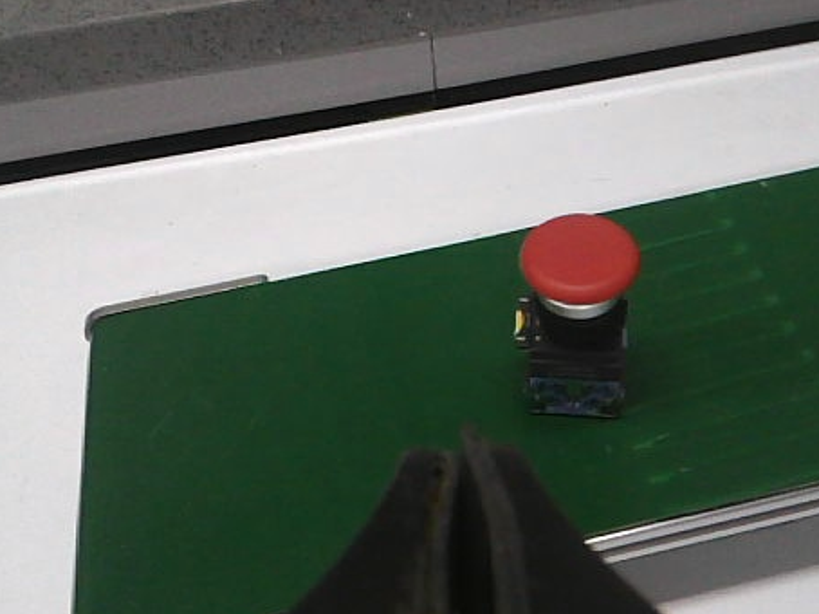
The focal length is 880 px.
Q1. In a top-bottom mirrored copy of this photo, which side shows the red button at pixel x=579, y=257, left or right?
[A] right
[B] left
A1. A

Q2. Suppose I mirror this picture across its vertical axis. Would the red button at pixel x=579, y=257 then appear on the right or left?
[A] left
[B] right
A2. A

